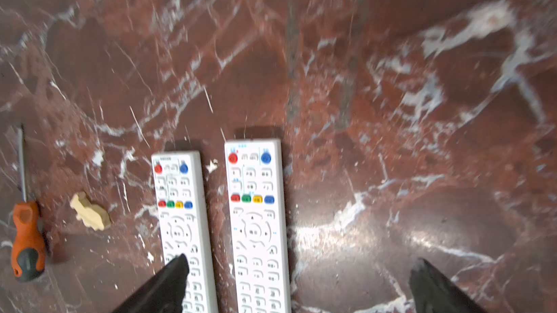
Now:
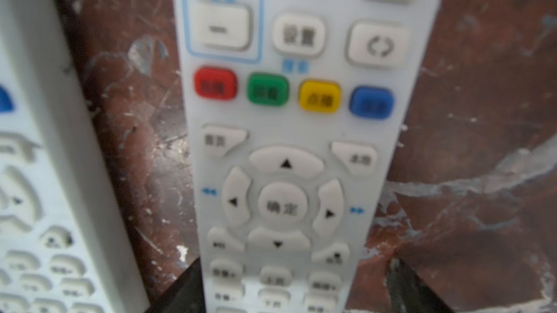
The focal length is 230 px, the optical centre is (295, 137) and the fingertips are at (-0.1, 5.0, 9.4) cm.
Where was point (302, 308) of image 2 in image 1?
[266, 278]
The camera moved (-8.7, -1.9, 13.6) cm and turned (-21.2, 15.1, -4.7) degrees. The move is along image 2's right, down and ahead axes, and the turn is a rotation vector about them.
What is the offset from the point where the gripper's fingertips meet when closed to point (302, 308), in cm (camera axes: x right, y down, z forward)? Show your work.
In image 1: (266, 278)
Lens distortion: small
Corrected for the turn = (266, 278) rotated by (21.2, -15.1, 4.7) degrees = (201, 179)
Shift in y = 179 - 308 = -129 px
Pixels from centre = 179 - 137 = 42 px
Depth = (focal length * move down - pixels from centre * move ahead) / shift = (230 * (-1.9) - 42 * 13.6) / (-129) = (-437 - 571.2) / (-129) = -1008.2 / (-129) = 7.8 cm
Right of the camera ≈ 0.2 cm
Down from the camera ≈ 5.5 cm
From the fingertips = (right, down, depth) - fingertips = (0.2, 5.5, 7.8) - (-0.1, 5.0, 9.4) = (0.3, 0.5, -1.6) cm
Between the fingers? yes
